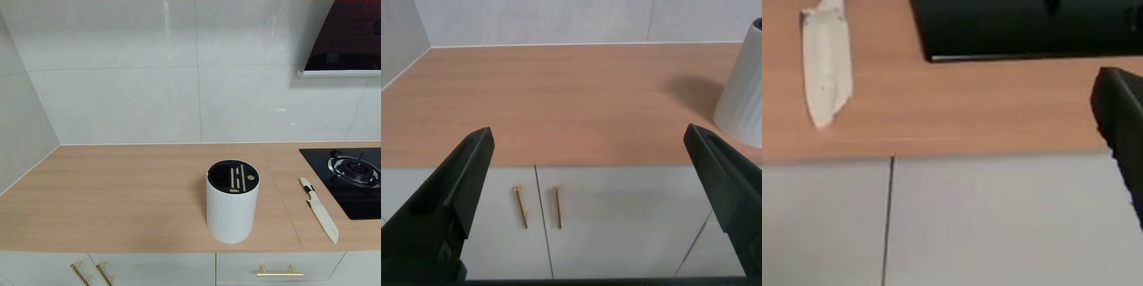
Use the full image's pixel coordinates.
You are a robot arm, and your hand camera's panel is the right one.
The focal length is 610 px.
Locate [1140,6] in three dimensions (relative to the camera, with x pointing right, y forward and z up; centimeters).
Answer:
(18.1, 64.8, 13.7)

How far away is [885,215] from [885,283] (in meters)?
0.124

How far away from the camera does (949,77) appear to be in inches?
20.93

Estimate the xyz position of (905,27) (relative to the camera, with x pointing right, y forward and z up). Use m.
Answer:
(-0.046, 0.577, 0.110)

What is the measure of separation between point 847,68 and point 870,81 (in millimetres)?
24

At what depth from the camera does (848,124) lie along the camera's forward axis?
1.563ft

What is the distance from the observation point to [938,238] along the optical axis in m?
0.604

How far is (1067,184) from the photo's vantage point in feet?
1.840

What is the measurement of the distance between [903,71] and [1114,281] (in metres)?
0.356

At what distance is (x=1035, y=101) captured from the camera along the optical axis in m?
0.526

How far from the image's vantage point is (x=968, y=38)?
22.59 inches

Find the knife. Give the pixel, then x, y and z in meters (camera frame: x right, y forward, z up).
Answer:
(824, 58), at (-0.110, 0.510, 0.072)

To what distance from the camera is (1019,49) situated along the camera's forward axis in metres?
0.570

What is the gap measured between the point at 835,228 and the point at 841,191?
59mm

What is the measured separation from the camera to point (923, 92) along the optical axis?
513 mm
